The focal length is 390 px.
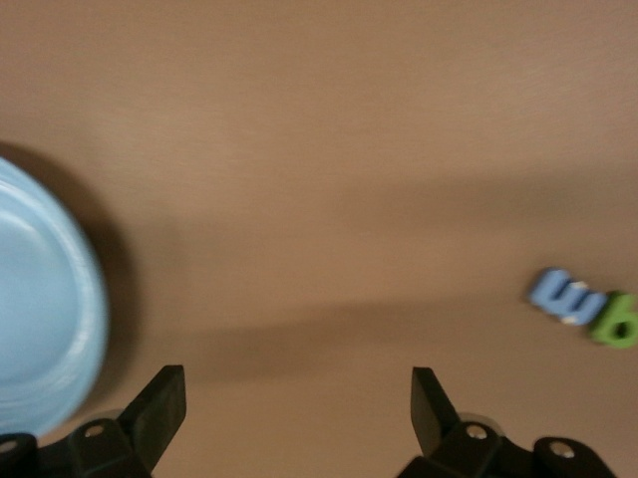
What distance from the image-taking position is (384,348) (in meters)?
0.248

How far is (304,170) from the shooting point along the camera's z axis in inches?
9.07

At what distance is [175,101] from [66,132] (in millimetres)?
72

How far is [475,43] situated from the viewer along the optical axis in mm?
214

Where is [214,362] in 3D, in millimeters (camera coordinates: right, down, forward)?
(-71, 79, 255)

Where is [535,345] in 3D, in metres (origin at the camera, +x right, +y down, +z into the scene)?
(0.136, 0.065, 0.244)

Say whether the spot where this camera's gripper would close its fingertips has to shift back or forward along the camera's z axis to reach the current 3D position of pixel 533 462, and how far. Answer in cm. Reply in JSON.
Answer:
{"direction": "back", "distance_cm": 6.6}

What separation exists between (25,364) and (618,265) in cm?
38.4

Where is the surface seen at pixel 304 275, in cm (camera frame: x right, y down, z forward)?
(-1.1, 2.0, 24.2)

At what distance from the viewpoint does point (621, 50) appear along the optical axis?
211 millimetres

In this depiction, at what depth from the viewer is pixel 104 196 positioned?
238 mm

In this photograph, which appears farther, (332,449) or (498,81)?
(332,449)

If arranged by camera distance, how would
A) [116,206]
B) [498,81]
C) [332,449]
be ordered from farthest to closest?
[332,449], [116,206], [498,81]

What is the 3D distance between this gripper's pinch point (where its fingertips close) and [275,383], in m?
0.099

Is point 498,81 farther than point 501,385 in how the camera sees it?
No

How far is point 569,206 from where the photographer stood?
227 mm

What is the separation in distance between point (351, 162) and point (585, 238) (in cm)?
14.8

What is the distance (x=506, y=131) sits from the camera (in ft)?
0.726

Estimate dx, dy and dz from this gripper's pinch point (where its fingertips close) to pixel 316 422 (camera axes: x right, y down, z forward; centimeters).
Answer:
(0.7, 5.9, 9.5)

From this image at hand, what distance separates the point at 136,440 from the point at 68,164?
193 mm

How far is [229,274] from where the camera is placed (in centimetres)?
24.4

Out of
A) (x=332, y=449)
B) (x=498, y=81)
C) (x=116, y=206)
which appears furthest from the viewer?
(x=332, y=449)

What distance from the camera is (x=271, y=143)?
22.8cm

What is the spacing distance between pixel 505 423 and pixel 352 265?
149 mm

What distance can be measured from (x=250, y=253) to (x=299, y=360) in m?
0.077

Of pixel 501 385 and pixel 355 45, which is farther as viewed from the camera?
pixel 501 385

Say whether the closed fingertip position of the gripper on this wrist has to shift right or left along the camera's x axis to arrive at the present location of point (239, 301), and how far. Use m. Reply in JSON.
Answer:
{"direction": "left", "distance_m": 0.042}
